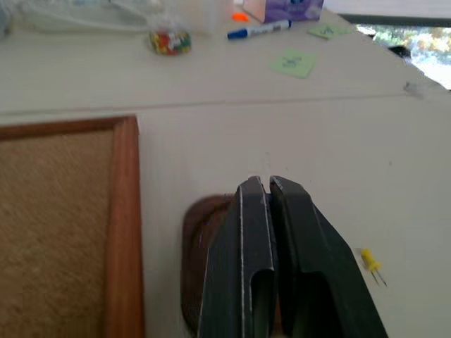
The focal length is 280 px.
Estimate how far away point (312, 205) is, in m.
0.072
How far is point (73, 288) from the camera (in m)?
0.143
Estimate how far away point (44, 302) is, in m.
0.137
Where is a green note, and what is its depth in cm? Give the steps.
Position in the image: (297, 63)
Edge pixels: (276, 59), (313, 67)
Span in the image = √((313 − 276)² + (67 − 59)²) = 38 px
True span ≈ 5.4 cm
Distance from the camera = focal length × true span / span in the image = 280 × 5.4 / 38 = 39.8 cm
